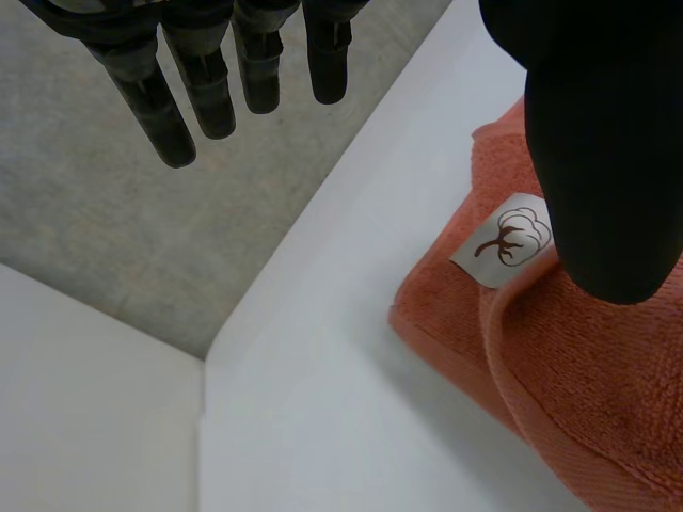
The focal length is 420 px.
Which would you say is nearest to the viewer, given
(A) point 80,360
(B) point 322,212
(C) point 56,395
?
(C) point 56,395

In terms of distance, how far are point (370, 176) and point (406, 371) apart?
0.283m

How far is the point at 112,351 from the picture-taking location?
1.628 feet

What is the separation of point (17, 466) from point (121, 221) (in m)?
0.331

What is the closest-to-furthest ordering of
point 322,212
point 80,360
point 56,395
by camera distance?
point 56,395 → point 80,360 → point 322,212

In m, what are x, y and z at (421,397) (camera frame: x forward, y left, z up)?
(0.224, -0.042, -0.074)

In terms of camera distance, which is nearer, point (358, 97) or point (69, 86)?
point (69, 86)

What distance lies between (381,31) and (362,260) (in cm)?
40.1

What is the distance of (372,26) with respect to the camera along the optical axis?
1.949 feet

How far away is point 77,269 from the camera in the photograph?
55.5cm

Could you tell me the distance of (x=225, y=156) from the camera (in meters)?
0.577

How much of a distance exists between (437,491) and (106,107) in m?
0.558

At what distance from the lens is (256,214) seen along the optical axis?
61.0cm

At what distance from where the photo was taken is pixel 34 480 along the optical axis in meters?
0.299

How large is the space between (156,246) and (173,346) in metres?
0.152

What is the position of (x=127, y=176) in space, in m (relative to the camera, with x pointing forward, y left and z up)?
(0.546, 0.282, 0.109)

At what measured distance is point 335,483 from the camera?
23.8cm

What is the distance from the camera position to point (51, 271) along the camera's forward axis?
1.790 feet

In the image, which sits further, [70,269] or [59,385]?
[70,269]

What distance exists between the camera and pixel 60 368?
41.4cm

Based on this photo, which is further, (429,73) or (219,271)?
(219,271)

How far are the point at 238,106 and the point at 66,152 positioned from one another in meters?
0.221

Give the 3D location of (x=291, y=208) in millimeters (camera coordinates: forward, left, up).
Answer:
(623, 75, 76)
